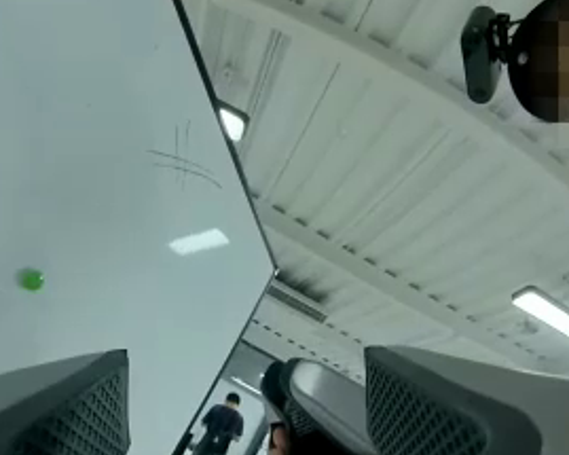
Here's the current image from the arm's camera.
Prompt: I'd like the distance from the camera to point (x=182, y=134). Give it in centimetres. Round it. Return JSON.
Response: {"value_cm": 58}

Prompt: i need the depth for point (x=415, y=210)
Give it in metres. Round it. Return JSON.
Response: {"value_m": 2.29}

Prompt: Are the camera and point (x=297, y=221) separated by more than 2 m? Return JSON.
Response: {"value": true}

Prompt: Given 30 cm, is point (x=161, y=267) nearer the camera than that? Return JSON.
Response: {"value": false}

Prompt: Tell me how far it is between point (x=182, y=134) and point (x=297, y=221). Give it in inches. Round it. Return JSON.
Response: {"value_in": 97}

